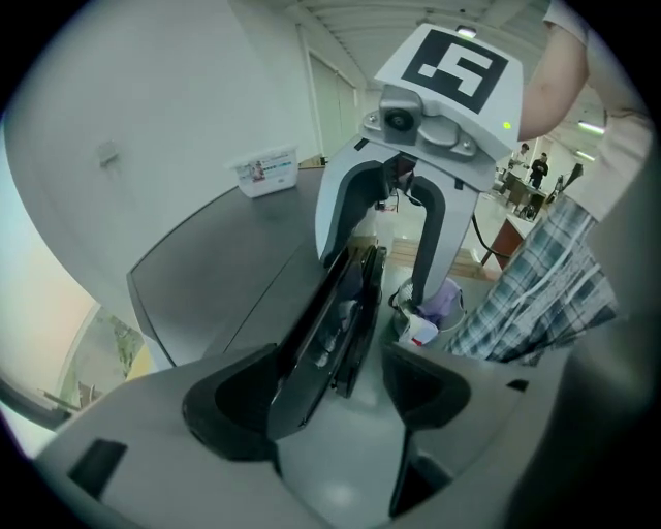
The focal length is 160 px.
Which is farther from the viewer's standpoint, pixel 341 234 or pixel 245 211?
pixel 245 211

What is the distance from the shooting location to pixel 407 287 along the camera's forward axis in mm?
796

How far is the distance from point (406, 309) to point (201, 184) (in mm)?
1356

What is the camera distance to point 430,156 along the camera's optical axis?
0.086 metres

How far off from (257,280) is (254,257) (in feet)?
0.133

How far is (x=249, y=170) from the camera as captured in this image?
284 mm

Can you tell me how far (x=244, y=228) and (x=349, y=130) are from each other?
3487 mm

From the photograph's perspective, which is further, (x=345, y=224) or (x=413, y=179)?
(x=345, y=224)

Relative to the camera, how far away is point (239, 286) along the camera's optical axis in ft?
0.508

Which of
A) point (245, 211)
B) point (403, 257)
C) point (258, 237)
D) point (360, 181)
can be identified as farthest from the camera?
point (403, 257)

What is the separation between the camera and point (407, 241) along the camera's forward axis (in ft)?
4.566

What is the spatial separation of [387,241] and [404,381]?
4.146 ft

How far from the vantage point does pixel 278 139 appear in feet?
3.420

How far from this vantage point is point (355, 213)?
150 millimetres

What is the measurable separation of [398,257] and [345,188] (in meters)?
1.447

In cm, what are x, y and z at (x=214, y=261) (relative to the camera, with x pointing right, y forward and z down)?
(-16.1, 19.1, -0.9)

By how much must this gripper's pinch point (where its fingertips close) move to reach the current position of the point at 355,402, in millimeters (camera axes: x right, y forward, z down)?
(132, 533, 634)

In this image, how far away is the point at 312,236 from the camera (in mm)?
198

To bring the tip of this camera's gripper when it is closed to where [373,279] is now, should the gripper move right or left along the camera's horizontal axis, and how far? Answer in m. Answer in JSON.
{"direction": "right", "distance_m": 0.086}

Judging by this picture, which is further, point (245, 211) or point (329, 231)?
point (245, 211)

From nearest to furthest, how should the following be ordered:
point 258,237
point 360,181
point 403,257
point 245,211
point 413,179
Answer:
1. point 413,179
2. point 360,181
3. point 258,237
4. point 245,211
5. point 403,257

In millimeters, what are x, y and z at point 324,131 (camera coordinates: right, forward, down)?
(-57, 2028, -2207)

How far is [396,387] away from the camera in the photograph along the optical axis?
0.064 meters

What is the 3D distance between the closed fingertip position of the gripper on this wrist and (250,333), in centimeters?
7.4

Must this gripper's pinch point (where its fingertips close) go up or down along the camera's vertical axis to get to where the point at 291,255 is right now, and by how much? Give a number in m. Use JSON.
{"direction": "up", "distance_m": 0.068}

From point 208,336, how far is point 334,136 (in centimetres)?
322.0

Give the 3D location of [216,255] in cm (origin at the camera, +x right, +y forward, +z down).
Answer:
(-16.5, 19.9, -1.9)
